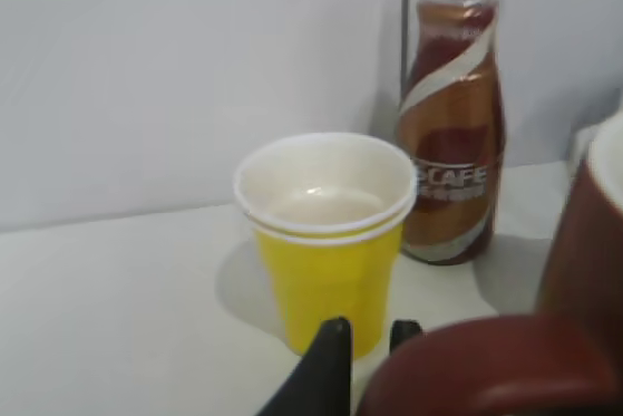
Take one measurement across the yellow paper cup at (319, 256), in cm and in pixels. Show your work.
Physical size ~ 9.0 cm
Opposite edges: (314, 334), (329, 132)
Apparent size = sqrt((329 - 314)**2 + (334 - 132)**2) = 203 px
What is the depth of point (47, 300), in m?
0.28
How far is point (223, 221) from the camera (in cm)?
33.9
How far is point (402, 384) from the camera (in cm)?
7.3
